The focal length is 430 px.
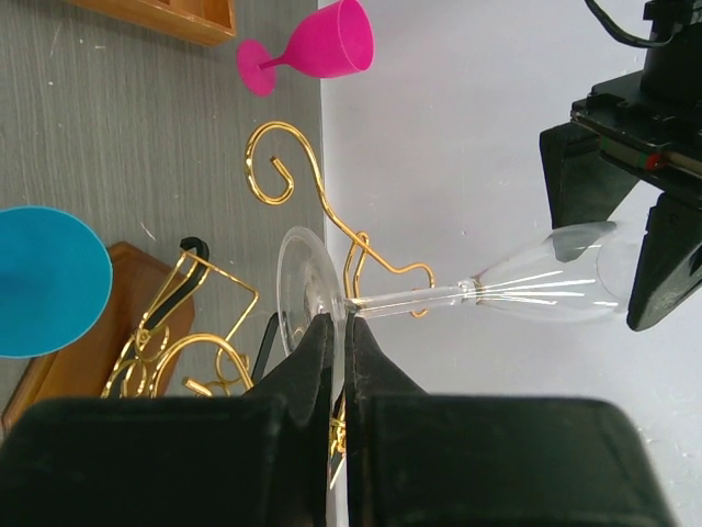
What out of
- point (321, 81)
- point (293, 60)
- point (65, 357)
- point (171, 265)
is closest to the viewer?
point (65, 357)

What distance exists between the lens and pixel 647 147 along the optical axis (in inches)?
6.97

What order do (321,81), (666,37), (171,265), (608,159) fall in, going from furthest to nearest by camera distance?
1. (321,81)
2. (171,265)
3. (608,159)
4. (666,37)

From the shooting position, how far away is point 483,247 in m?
0.628

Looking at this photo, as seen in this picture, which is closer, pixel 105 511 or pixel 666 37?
pixel 105 511

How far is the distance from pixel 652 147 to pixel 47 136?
453 mm

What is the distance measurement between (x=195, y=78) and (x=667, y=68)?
19.15 inches

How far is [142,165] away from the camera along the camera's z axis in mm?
462

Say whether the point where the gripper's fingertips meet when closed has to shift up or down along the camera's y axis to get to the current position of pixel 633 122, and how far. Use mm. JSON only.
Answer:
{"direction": "up", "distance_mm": 83}

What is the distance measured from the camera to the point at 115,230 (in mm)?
438

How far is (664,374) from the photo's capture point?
1.717 ft

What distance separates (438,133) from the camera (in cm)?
65.0

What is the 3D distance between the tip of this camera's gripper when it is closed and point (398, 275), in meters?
0.561

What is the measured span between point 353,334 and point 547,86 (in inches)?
22.91

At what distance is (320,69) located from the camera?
1.727 feet

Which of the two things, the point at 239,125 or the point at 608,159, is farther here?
the point at 239,125

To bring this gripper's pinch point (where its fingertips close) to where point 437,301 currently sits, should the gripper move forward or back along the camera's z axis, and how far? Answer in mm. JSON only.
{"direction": "forward", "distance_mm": 39}

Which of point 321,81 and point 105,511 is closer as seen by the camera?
point 105,511

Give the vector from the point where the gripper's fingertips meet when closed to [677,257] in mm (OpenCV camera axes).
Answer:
(145, -23, 33)

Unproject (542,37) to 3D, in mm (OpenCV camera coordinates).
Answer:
(261, -305, 565)

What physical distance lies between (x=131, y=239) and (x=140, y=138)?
0.110 meters

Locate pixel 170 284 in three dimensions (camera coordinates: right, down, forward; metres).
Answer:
(-0.192, 0.018, 0.474)

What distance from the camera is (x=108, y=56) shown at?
16.90 inches

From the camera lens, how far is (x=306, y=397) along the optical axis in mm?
75

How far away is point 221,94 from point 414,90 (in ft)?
0.965

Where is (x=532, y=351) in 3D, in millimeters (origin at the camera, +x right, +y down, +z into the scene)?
(263, 117, 603)

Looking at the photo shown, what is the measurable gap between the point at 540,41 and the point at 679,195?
497 mm
